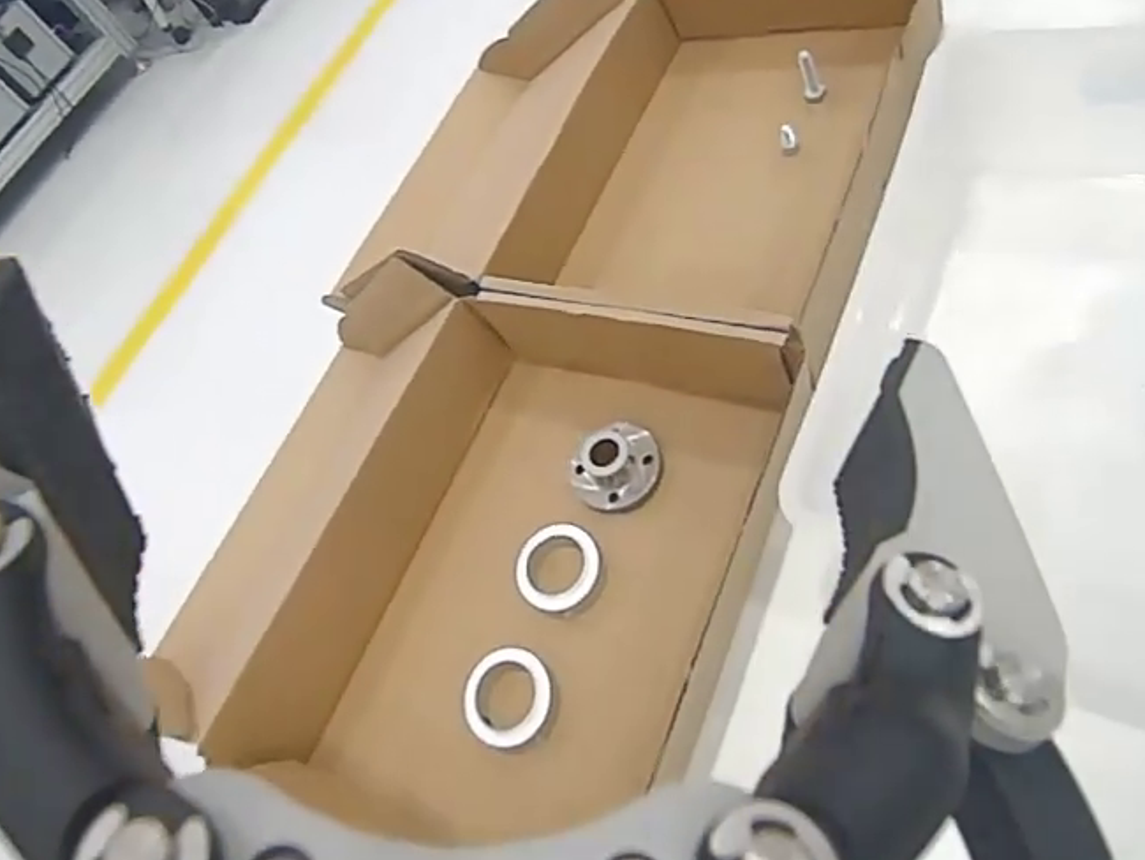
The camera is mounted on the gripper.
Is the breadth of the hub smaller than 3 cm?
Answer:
no
